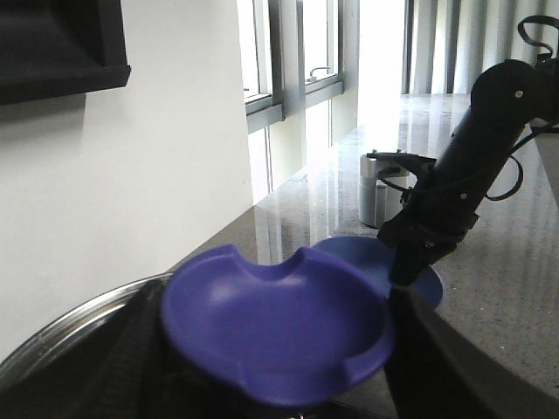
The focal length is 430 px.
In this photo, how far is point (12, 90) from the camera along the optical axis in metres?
0.369

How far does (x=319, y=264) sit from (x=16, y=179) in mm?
429

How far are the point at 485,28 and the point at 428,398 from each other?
2376 mm

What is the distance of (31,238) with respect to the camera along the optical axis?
0.464 metres

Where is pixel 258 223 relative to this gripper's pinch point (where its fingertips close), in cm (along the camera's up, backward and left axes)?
(-2.8, -70.7, 4.0)

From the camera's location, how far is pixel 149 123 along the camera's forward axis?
60.5cm

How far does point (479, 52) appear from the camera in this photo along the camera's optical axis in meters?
2.133

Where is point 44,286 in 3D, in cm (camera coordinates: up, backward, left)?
(-10.6, -48.5, 26.2)

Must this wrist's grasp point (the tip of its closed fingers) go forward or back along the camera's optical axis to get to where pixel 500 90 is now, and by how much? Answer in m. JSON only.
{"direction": "forward", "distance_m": 0.278}

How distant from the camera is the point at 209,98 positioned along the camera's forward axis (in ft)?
2.387

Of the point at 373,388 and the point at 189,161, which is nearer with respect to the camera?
the point at 373,388

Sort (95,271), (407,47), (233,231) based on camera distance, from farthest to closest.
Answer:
(407,47) → (233,231) → (95,271)

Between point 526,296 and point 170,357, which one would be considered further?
point 526,296

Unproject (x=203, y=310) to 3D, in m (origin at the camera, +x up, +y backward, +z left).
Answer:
(-0.028, -0.103, 0.018)

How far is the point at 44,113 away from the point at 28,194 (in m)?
0.088

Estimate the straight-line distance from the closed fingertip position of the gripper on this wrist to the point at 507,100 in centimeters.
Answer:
36.2

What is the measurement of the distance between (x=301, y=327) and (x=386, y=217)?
684 millimetres

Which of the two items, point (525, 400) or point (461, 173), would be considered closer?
point (525, 400)

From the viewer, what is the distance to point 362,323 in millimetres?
103

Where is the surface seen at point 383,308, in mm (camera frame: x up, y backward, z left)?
(-28, -104, -25)

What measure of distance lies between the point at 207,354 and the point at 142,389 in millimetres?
17

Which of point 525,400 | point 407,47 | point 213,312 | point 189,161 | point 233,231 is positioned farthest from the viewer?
point 407,47

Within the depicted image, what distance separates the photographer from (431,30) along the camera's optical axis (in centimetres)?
217.3

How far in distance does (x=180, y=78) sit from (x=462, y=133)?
1.366 ft

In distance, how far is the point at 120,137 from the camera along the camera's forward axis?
1.839ft

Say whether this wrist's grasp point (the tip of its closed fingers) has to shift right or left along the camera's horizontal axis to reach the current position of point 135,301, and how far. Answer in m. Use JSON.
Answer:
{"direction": "left", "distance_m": 0.032}

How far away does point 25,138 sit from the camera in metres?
0.447
